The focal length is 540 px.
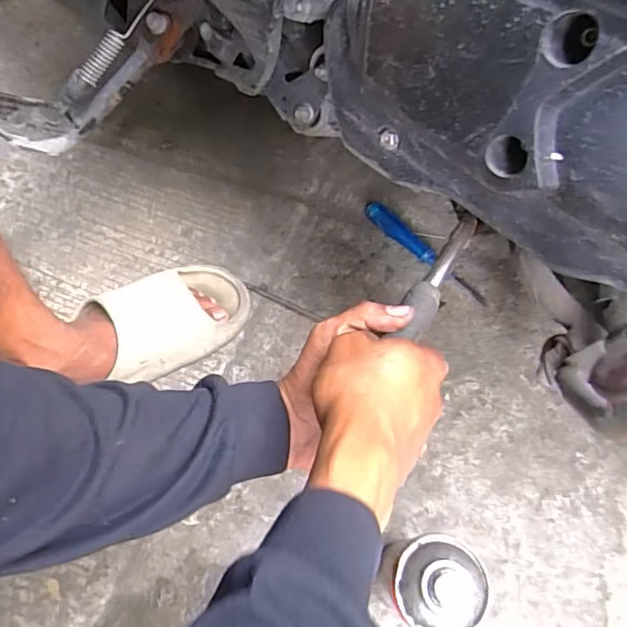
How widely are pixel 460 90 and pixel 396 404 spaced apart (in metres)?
0.180

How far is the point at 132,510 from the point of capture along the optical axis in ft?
1.011

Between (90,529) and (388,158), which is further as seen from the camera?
(388,158)

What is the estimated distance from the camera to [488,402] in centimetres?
60.9

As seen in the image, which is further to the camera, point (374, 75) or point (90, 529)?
point (374, 75)

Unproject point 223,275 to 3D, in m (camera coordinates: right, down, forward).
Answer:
(-0.111, -0.047, 0.663)

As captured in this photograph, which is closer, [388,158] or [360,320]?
[360,320]

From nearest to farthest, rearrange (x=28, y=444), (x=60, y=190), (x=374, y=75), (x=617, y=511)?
(x=28, y=444), (x=374, y=75), (x=617, y=511), (x=60, y=190)

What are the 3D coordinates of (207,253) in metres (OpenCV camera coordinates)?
(-0.140, -0.080, 0.711)

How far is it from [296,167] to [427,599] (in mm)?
596

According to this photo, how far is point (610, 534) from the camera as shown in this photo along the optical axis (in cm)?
54.3

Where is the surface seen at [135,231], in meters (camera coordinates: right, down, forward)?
(-0.244, -0.111, 0.734)

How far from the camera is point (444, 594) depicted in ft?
1.106

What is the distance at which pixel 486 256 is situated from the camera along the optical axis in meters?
0.704

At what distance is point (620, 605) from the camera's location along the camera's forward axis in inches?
20.27

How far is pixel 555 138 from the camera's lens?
0.293m

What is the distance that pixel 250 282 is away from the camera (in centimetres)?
68.2

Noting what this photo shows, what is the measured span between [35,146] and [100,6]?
0.150 meters

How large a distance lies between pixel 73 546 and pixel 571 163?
13.52 inches

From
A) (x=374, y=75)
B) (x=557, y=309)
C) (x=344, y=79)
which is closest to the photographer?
(x=374, y=75)

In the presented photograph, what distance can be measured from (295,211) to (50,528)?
0.547m

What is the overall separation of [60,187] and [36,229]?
0.076 m

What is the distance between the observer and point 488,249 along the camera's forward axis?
0.703m
